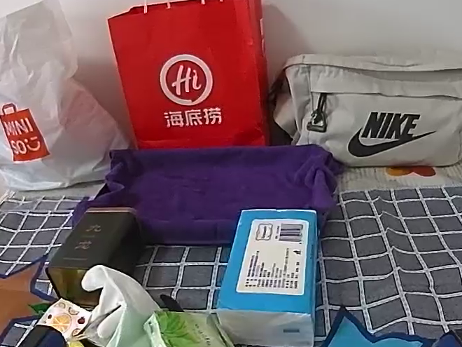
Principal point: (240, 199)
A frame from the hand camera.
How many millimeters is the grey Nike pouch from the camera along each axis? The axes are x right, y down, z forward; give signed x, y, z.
(182, -149, 639)

